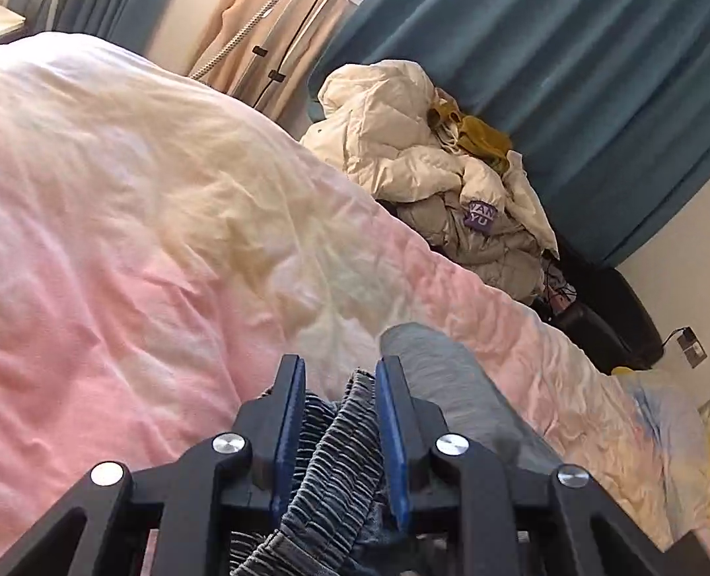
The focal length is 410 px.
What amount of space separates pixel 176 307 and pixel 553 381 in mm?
591

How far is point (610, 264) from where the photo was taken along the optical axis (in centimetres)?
180.7

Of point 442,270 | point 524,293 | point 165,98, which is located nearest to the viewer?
point 165,98

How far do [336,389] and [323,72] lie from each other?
1232 millimetres

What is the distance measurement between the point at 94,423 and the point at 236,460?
0.161 m

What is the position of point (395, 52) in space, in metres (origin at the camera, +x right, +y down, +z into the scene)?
(0.147, -0.790, 1.198)

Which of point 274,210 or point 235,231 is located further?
point 274,210

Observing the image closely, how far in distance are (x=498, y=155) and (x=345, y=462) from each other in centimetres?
104.4

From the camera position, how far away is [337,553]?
18.4 centimetres

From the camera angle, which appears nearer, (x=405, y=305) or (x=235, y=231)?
(x=235, y=231)

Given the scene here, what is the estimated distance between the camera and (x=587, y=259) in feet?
5.944

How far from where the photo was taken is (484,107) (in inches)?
52.76

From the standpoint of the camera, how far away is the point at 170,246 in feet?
0.942

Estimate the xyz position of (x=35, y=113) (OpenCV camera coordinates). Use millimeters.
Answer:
(-272, -146, 242)

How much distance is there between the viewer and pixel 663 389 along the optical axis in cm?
94.7

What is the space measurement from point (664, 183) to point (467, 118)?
123.5 cm

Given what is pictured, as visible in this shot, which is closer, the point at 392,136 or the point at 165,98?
the point at 165,98

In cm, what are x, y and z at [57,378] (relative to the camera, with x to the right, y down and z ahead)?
(-16.8, 5.5, 18.2)

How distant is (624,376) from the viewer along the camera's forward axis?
1074 mm

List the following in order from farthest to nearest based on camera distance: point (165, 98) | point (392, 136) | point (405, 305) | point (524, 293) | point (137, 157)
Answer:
point (524, 293) → point (392, 136) → point (405, 305) → point (165, 98) → point (137, 157)

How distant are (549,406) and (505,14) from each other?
49.64 inches

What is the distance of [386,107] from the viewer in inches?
38.47

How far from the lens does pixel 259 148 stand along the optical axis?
410 millimetres
